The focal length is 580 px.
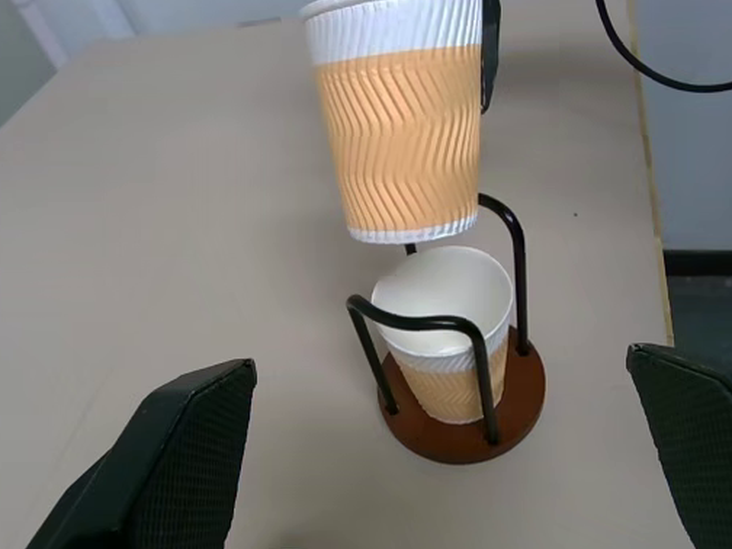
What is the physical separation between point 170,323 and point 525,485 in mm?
281

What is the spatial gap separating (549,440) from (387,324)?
0.134m

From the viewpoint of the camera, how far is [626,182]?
1.397 ft

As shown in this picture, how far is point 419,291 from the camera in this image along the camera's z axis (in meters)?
0.293

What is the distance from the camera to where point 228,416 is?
0.292ft

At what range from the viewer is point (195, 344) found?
417 mm

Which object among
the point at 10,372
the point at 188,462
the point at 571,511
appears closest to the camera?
the point at 188,462

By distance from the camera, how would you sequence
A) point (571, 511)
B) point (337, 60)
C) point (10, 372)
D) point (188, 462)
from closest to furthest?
point (188, 462) → point (337, 60) → point (571, 511) → point (10, 372)

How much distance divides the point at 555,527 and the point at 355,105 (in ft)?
0.757

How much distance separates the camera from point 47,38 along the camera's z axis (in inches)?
39.05

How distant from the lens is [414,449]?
1.066ft

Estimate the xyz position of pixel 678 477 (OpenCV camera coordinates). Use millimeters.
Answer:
(49, 32, 88)

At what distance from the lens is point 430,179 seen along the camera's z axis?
22.9 centimetres

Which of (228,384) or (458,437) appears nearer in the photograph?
(228,384)

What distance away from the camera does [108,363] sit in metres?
0.424

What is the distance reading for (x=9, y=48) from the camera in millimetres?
955

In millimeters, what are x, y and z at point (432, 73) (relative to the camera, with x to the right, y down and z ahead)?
(24, -74, 212)

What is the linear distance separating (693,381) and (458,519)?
0.247 meters

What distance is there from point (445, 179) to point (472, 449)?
16.2cm

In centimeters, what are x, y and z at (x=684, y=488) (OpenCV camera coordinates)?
(4.9, 3.3, 8.5)

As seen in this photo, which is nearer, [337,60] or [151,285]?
[337,60]

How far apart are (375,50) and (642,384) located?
0.155 meters

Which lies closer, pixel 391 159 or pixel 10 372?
pixel 391 159
